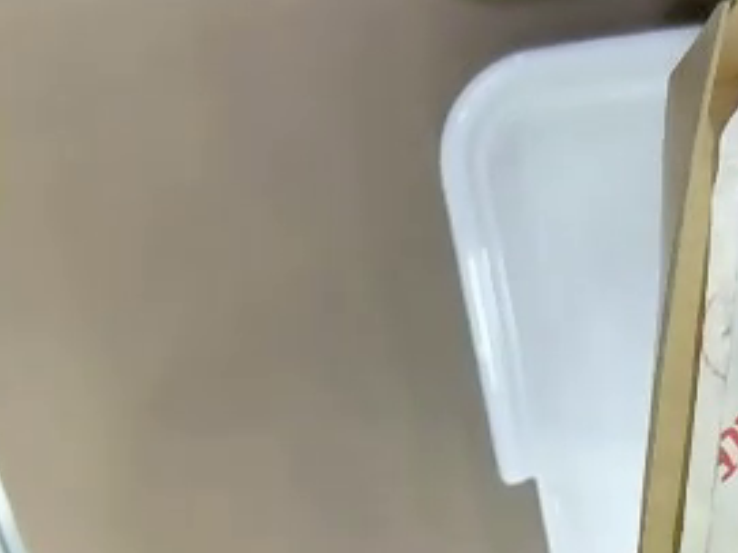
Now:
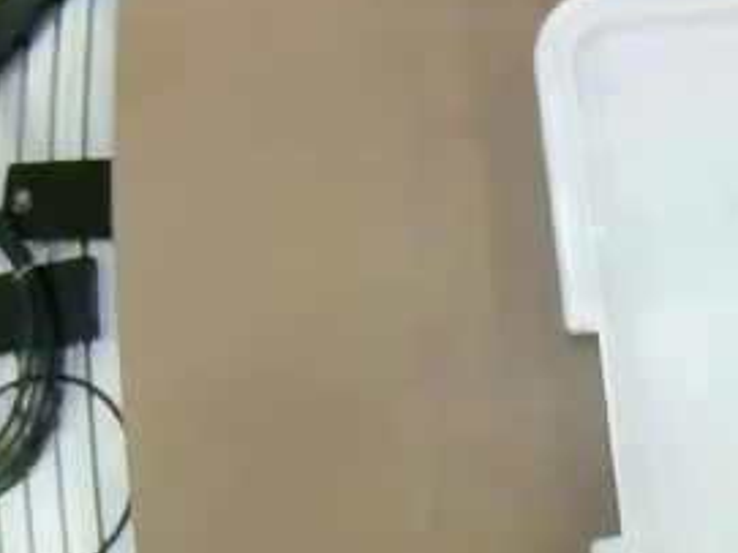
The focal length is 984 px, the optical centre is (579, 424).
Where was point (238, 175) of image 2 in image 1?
[94, 311]
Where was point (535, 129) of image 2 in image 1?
[439, 232]
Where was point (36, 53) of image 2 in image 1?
out of view
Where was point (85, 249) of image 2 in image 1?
out of view
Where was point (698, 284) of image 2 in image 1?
[632, 403]
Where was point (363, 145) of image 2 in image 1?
[236, 266]
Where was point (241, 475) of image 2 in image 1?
out of view
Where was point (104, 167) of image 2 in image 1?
out of view
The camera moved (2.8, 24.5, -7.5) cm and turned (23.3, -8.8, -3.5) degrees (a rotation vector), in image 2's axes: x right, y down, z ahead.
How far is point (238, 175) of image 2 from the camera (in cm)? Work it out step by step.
Same point in image 1: (94, 311)
Lens distortion: too large to triangulate
Depth by eye ≈ 50.1 cm
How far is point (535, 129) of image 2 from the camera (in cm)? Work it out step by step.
Same point in image 1: (439, 232)
Lens distortion: too large to triangulate
Depth by eye ≈ 50.1 cm
